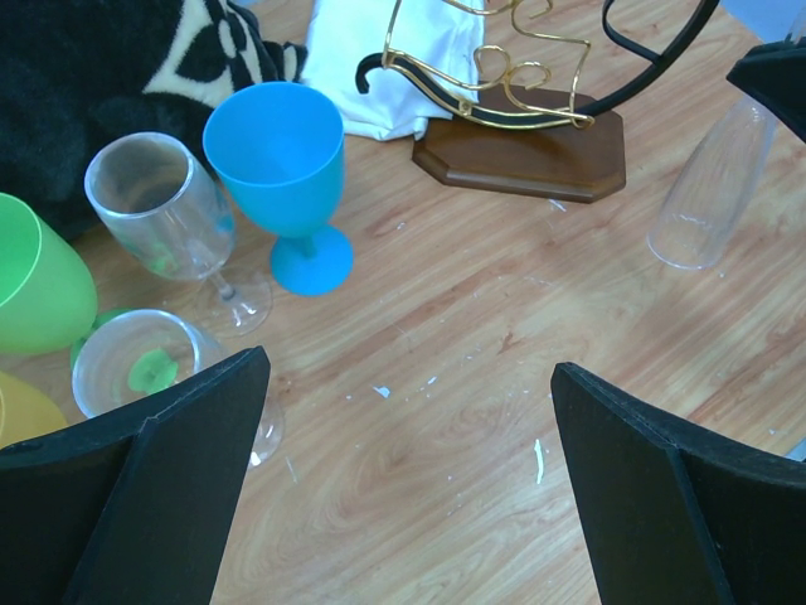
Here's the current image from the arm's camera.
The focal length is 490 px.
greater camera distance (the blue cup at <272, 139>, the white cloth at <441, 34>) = white cloth
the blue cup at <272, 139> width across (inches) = 2.9
